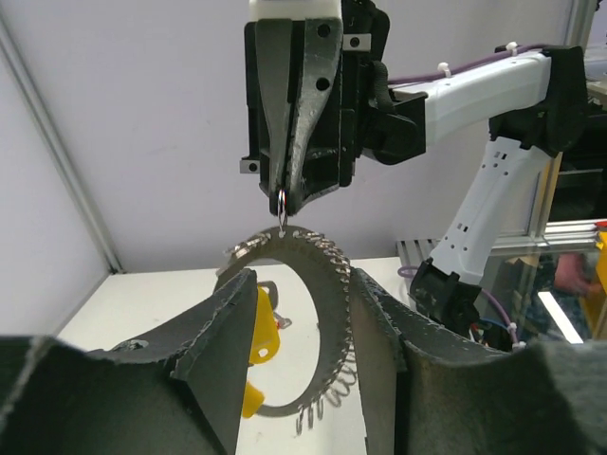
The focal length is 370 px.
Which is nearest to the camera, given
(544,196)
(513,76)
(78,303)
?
(513,76)

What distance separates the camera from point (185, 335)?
8.1cm

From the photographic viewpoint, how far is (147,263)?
964 mm

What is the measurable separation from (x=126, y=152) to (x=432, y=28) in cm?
65.8

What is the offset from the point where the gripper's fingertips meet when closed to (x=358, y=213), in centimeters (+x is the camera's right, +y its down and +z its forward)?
(12.2, -5.7, 69.0)

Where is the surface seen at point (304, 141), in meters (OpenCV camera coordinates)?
(0.001, -0.046, 0.192)

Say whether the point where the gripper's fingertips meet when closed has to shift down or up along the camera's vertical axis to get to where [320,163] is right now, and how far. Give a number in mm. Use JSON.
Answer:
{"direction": "up", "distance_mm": 61}

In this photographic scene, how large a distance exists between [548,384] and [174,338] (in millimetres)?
68

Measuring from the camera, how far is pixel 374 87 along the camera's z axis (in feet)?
1.055

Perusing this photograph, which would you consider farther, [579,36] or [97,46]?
[97,46]

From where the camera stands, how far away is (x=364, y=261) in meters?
0.812

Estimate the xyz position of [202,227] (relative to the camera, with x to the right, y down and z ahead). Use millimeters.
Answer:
(-243, -10, 890)

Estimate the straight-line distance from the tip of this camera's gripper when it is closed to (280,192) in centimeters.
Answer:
4.7

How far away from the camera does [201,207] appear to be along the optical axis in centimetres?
86.3

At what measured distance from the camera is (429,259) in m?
0.536

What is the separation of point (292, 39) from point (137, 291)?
76.5 centimetres

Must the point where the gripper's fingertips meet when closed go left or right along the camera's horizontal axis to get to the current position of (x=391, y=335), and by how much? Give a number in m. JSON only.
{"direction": "right", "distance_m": 0.019}

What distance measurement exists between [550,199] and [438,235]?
0.231 m

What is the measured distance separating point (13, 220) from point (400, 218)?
0.786 meters

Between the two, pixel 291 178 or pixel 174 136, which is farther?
pixel 174 136

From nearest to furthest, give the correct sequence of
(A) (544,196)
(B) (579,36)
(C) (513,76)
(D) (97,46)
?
(C) (513,76)
(B) (579,36)
(D) (97,46)
(A) (544,196)

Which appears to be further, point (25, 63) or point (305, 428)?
point (25, 63)

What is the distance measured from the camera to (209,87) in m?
0.723

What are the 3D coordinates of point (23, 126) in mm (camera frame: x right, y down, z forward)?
(-563, -210, 737)

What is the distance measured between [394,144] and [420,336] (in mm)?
278

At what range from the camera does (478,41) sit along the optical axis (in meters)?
0.645

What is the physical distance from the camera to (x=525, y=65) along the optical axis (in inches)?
15.35
